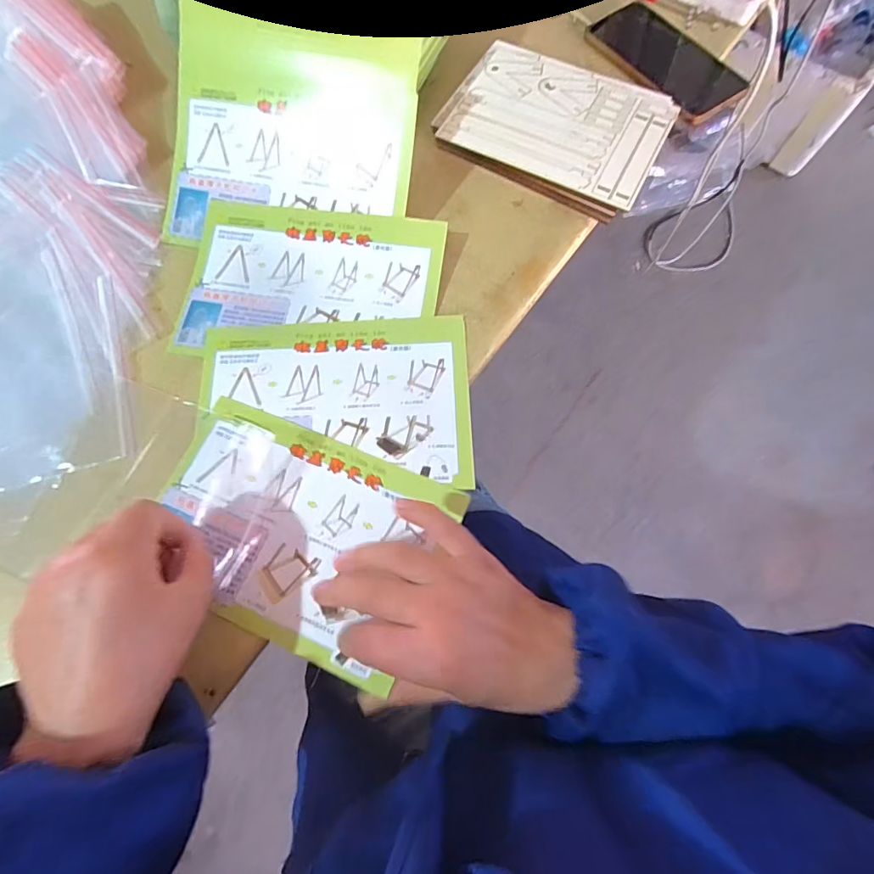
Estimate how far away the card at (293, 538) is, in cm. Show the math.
Endpoints: (206, 413), (461, 521)
Actual span ≈ 19.4 cm
Span in the image = √((461 - 206)² + (521 - 413)²) = 277 px
Focal length ≈ 480 px
Distance from the camera = focal length · actual span / span in the image = 480 · 19.4 / 277 = 33.6 cm
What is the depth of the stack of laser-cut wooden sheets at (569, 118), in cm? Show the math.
Endpoints: (464, 79), (653, 164)
Actual span ≈ 18.7 cm
Span in the image = √((653 - 464)² + (164 - 79)²) = 207 px
Distance from the camera = focal length · actual span / span in the image = 480 · 18.7 / 207 = 43.4 cm
